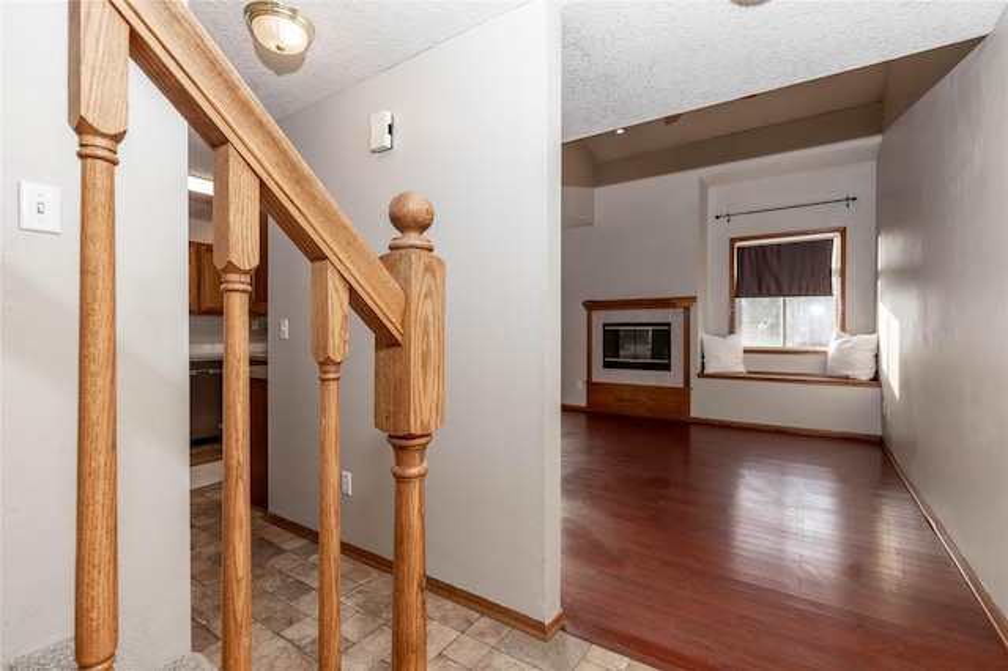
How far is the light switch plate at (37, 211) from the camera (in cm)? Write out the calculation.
Endpoints: (38, 183), (39, 232)
Physical size ≈ 11.8 cm
Apparent size = √((39 - 38)² + (232 - 183)²) = 49 px
Focal length ≈ 480 px
Distance from the camera = focal length × physical size / apparent size = 480 × 11.8 / 49 = 115.6 cm
